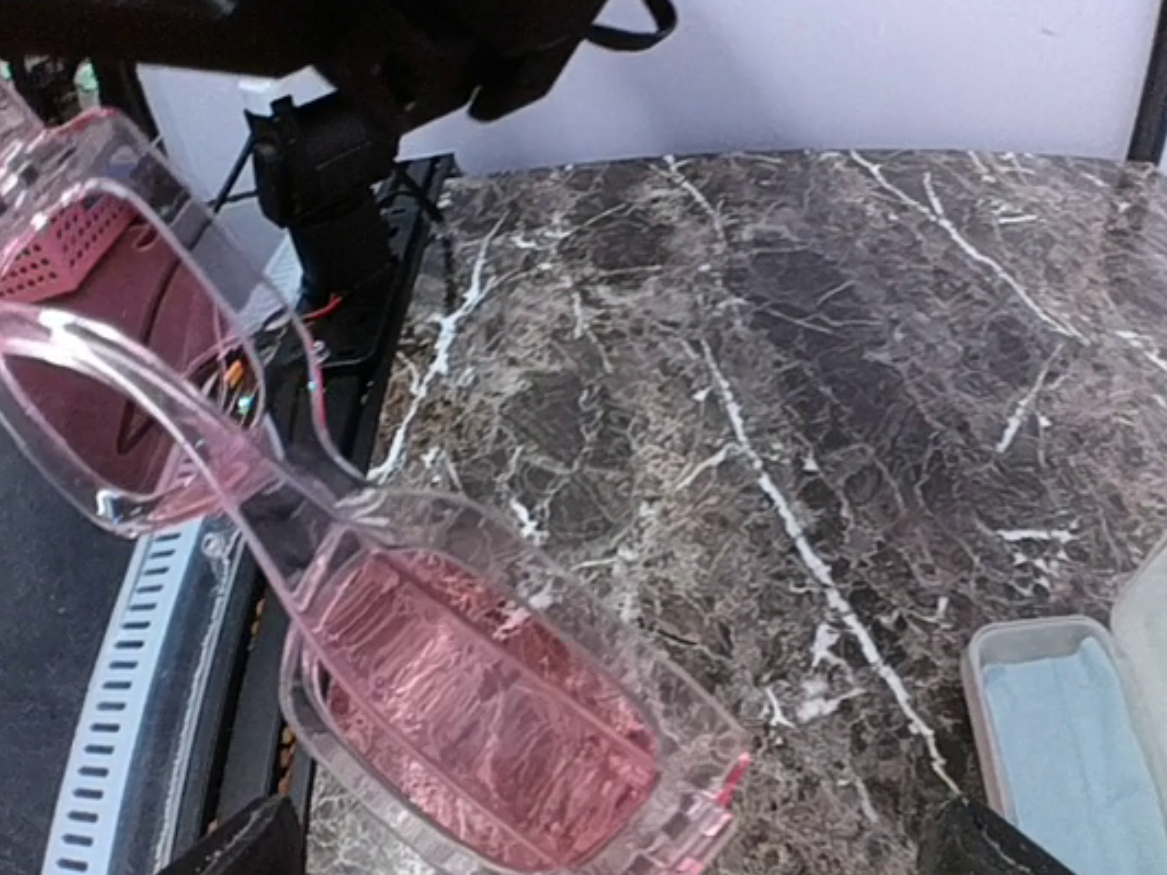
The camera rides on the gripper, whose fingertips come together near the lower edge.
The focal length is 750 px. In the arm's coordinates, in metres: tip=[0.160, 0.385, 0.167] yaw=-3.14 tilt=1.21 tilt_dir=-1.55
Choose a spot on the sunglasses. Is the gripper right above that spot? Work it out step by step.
Sunglasses: at (479, 709)
Spot straight below the gripper: (611, 850)
Error right in the picture ≈ -0.015 m
Error up in the picture ≈ 0.013 m
Picture right, in the arm's axes = (cos(yaw), sin(yaw)) = (cos(-3.14), sin(-3.14)) = (-1.000, -0.002)
Picture up, in the arm's axes = (-sin(yaw), cos(yaw)) = (0.002, -1.000)
Move = error right × picture right + error up × picture up = -0.015 × (-1.000, -0.002) + 0.013 × (0.002, -1.000) = (0.015, -0.013) m
Goal = tip + move = (0.160, 0.385) + (0.015, -0.013) = (0.175, 0.372) m
Distance to move = √(0.015² + (-0.013)²) = 0.01985 m
Lined up (within 0.02 m)? 0.01985 < 0.02, so yes
